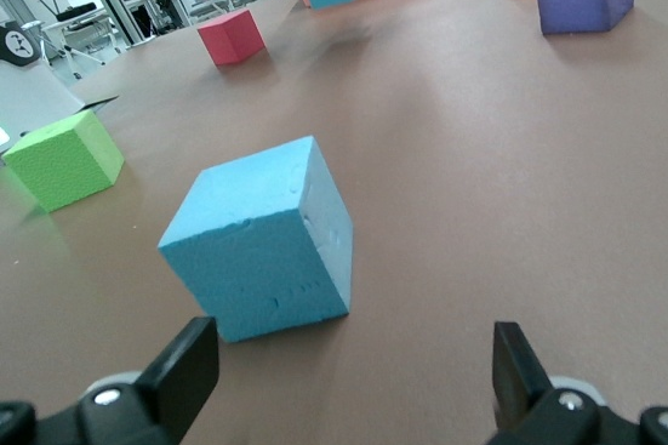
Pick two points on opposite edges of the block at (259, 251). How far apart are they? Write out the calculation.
Physical size ≈ 7.9 cm
Edge pixels: (231, 162), (284, 327)
Size in pixels = √((284 - 231)² + (327 - 162)²) = 173 px
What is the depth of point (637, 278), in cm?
17.4
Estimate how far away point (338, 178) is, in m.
0.31
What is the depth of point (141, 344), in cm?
22.8
